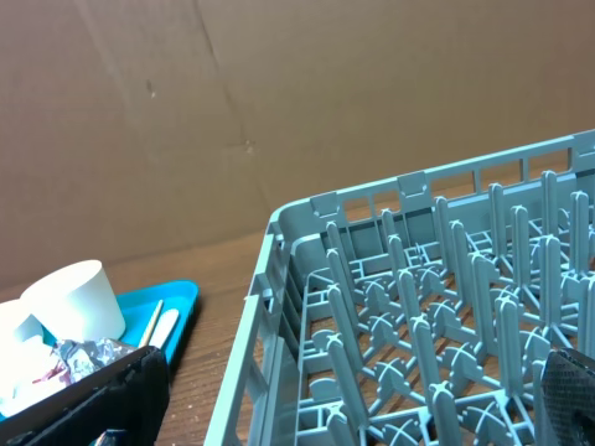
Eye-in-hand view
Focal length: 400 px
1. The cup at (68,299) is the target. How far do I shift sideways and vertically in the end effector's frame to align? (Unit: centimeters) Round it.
left 28 cm / down 16 cm
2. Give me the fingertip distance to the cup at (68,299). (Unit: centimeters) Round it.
41 cm
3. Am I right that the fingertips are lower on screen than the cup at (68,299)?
yes
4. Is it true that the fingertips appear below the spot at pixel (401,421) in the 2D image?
no
